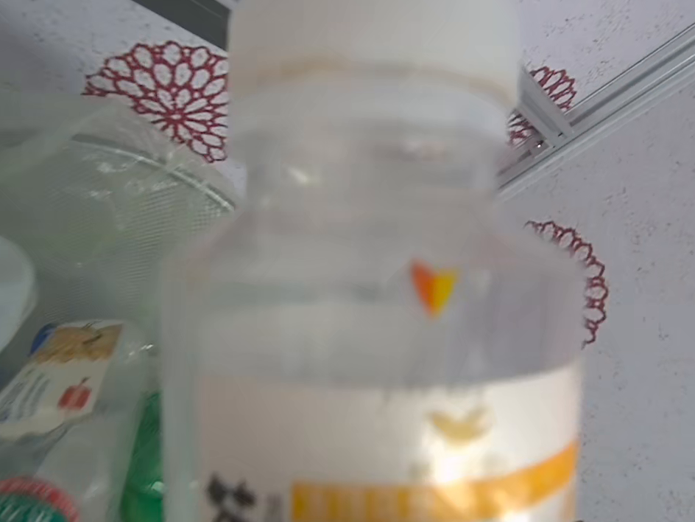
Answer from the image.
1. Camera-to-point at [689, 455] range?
572 mm
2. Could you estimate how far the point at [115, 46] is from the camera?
421 mm
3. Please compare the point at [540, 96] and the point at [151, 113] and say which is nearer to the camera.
the point at [151, 113]
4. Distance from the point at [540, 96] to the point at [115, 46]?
447 mm
